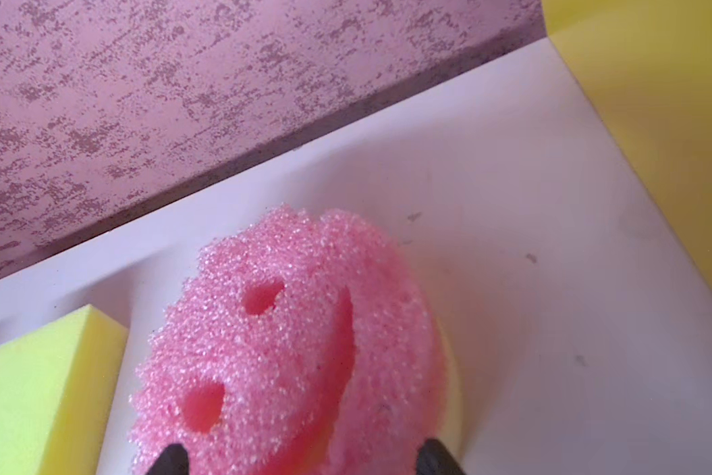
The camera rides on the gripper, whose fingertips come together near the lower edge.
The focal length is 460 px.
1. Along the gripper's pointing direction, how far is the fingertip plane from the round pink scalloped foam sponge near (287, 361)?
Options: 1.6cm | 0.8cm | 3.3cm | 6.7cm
3.3cm
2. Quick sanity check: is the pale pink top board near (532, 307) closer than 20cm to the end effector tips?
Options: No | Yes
Yes
